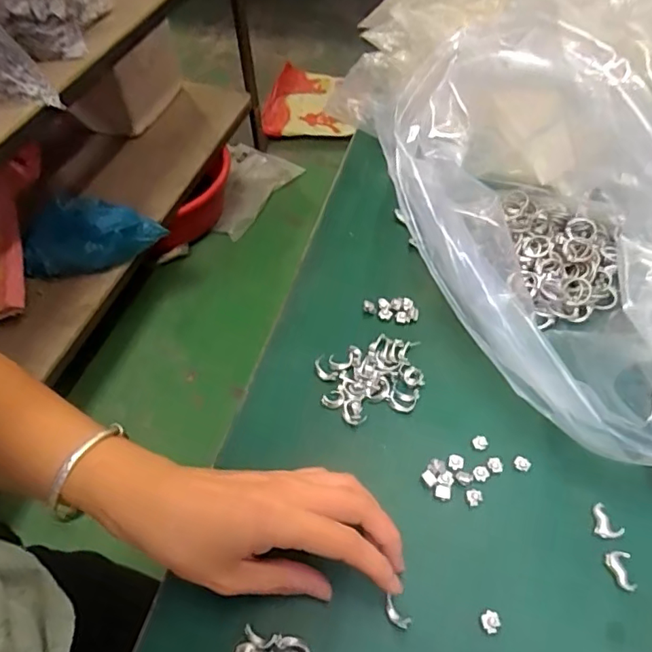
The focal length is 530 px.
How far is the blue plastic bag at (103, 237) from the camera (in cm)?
112.2
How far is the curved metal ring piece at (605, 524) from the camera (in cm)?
31.1
